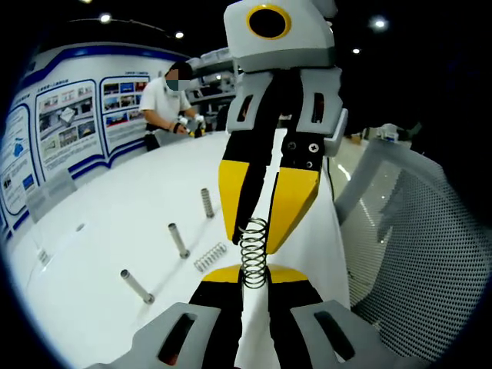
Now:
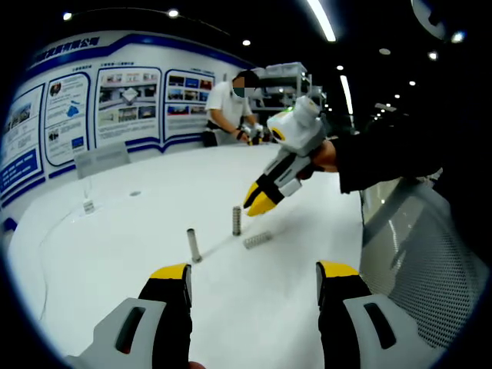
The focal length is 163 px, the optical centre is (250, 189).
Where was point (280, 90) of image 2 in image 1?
[218, 77]
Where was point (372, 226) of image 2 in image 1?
[343, 203]
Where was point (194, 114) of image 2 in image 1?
[133, 120]
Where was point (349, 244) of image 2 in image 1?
[322, 232]
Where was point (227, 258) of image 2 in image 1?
[181, 291]
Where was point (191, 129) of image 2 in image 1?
[132, 136]
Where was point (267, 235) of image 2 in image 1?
[219, 248]
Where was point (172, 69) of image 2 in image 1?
[106, 77]
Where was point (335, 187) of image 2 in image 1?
hidden
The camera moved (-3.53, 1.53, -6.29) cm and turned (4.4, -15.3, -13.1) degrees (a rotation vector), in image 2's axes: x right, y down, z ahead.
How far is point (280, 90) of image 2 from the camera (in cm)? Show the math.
In image 1: (218, 77)
Lens distortion: too large to triangulate
Estimated depth ≈ 284.6 cm
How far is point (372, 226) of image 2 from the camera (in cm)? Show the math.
In image 1: (343, 203)
Lens distortion: too large to triangulate
Estimated depth ≈ 29.5 cm
